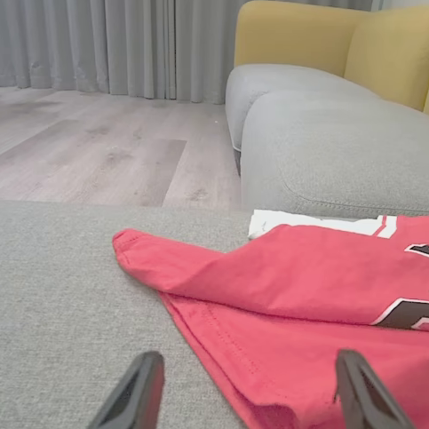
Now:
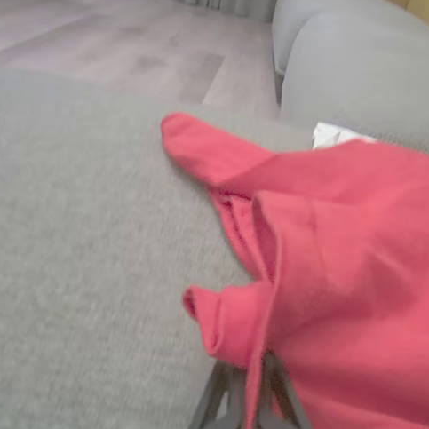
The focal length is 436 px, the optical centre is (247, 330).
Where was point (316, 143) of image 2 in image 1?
[249, 234]
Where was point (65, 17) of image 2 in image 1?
[35, 127]
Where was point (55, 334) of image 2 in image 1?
out of view
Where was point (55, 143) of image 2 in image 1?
[26, 271]
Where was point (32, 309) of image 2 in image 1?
[13, 419]
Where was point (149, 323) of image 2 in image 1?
hidden
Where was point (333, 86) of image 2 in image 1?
[277, 164]
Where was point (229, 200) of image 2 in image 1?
[172, 299]
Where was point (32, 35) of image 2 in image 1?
[6, 149]
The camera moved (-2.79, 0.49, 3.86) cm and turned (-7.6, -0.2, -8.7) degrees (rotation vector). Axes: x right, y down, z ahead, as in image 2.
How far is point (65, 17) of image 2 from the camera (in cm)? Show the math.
Same point in image 1: (35, 127)
Lens distortion: too large to triangulate
Depth by eye ~ 200.5 cm
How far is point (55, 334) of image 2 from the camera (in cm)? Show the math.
Same point in image 1: out of view, so can't triangulate
Depth by eye ~ 13.7 cm
